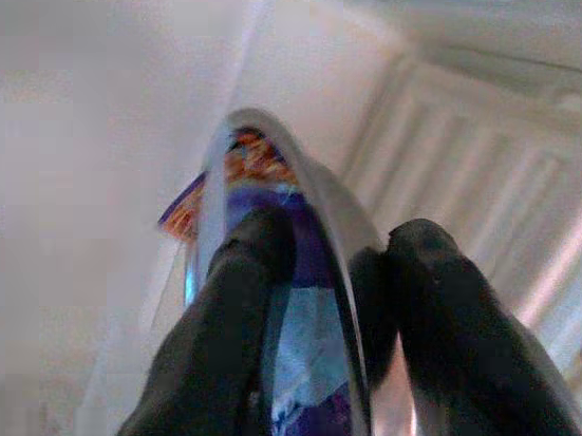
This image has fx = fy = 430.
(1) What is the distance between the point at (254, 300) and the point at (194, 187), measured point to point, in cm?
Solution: 13.7cm
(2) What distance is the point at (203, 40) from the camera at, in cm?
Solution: 24.3cm
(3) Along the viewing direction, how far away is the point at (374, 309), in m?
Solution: 0.085m
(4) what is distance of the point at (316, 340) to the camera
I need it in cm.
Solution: 9.4cm
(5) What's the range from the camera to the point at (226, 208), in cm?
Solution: 14.0cm
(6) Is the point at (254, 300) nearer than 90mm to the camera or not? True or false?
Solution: true
